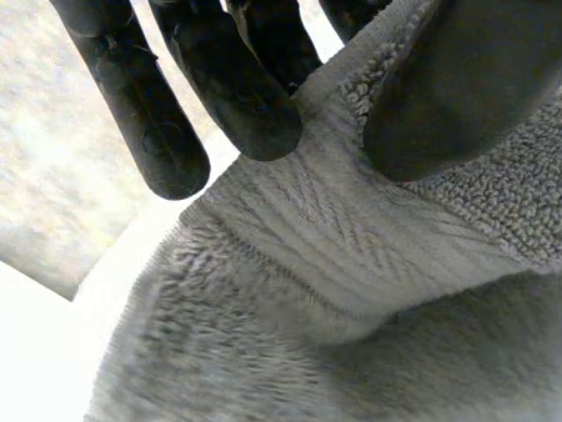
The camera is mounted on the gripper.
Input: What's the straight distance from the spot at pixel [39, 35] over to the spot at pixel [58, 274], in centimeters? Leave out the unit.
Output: 29.0
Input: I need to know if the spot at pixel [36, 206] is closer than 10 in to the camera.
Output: no
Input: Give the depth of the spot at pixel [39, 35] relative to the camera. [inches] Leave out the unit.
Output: 22.1
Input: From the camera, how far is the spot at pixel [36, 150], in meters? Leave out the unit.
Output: 0.598
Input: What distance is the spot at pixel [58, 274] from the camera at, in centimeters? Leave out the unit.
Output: 64.6
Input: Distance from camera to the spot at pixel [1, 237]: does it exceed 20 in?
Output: yes
